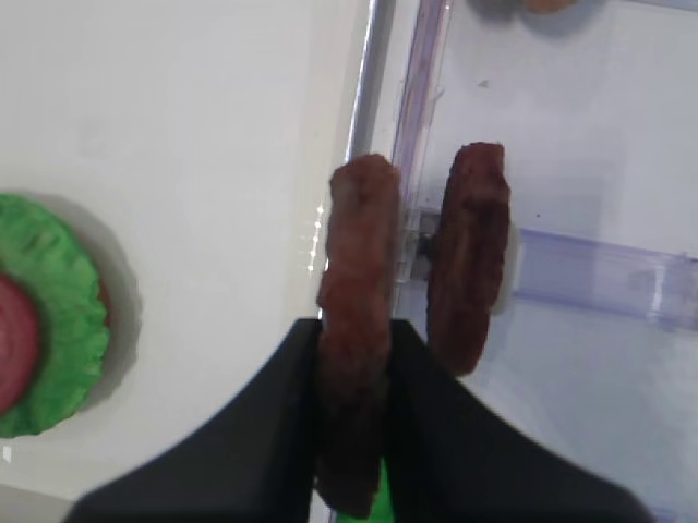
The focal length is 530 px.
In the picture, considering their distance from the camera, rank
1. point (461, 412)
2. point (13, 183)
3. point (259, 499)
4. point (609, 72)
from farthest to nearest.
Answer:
point (13, 183)
point (609, 72)
point (461, 412)
point (259, 499)

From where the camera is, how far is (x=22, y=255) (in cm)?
25.0

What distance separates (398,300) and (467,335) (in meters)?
0.093

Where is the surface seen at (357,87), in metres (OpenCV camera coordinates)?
(0.002, -0.075, 0.254)

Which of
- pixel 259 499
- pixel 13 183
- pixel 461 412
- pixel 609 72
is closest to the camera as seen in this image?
pixel 259 499

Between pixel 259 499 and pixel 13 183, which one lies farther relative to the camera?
pixel 13 183

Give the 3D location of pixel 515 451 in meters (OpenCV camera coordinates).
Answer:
(0.021, 0.026, 0.068)

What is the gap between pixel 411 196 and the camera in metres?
0.258

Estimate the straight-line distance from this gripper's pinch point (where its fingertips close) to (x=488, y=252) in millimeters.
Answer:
63

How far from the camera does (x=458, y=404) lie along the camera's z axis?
0.082 m

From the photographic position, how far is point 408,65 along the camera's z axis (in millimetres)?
253

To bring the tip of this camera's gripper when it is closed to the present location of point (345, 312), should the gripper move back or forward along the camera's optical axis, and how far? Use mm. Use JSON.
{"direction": "back", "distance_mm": 21}

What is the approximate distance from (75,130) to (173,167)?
0.052 meters

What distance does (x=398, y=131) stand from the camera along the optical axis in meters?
0.256

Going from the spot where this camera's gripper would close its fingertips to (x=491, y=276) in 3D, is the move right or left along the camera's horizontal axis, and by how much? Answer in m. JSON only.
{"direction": "right", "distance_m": 0.043}

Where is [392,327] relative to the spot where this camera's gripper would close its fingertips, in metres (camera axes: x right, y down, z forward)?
(0.009, -0.008, -0.011)

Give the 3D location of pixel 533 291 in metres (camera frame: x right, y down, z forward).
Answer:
(0.088, 0.022, 0.257)

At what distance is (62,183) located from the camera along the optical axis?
0.885 ft

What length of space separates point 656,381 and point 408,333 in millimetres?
206

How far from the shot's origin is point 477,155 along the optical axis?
0.188 meters

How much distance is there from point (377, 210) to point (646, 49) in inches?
7.95

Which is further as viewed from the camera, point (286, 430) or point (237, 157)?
point (237, 157)

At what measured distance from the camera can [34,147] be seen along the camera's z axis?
269mm

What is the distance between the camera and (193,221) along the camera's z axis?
267 millimetres

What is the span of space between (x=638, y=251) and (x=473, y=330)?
0.129 metres

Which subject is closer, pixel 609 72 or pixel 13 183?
pixel 609 72
